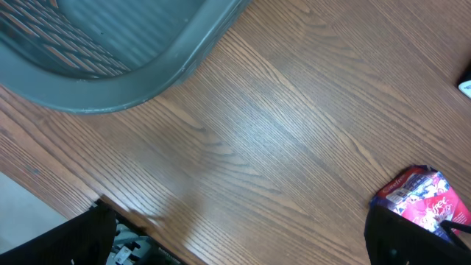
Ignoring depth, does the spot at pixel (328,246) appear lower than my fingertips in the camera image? yes
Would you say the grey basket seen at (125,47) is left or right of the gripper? left
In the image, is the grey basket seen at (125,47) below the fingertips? no
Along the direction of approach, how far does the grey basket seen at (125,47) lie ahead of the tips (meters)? 0.341
